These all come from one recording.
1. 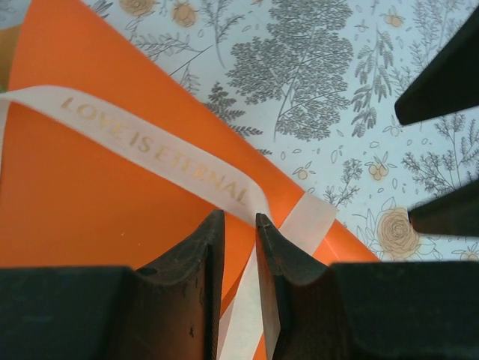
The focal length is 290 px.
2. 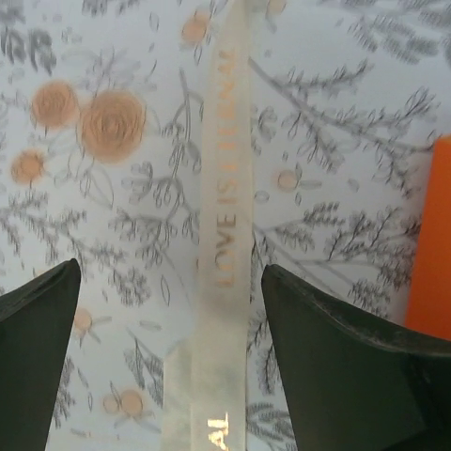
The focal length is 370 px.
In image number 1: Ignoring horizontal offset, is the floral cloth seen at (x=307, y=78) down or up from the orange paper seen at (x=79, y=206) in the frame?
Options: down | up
up
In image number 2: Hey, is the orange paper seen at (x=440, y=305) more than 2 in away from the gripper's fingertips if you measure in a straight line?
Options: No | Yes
Yes
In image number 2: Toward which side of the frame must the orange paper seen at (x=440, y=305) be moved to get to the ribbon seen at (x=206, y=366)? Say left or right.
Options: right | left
left
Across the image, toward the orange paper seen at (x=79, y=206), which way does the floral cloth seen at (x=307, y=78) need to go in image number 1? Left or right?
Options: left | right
left
